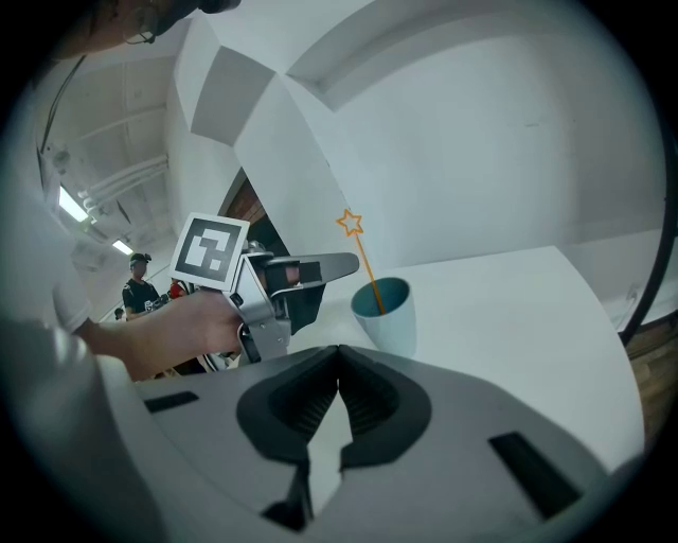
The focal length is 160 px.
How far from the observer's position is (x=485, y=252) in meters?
0.362

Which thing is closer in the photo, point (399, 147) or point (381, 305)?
point (381, 305)

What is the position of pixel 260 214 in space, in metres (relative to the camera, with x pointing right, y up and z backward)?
(-0.557, 0.382, -1.035)

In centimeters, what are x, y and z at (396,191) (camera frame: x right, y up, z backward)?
(16.4, 22.0, -41.4)

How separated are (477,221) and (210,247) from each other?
1.762ft

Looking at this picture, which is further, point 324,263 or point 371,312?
point 371,312

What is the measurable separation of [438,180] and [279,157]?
0.498 m

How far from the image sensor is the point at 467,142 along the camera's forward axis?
0.253m

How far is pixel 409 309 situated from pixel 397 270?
0.294 metres

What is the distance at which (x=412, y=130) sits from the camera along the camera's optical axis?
0.986 feet

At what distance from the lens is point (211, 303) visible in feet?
0.408

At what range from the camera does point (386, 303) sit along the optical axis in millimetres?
239

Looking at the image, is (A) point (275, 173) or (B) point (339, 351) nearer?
(B) point (339, 351)

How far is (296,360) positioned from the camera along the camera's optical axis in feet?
0.270

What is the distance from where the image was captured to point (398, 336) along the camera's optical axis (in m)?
0.186

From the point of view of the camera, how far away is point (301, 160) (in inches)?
17.00

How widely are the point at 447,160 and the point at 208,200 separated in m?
1.620
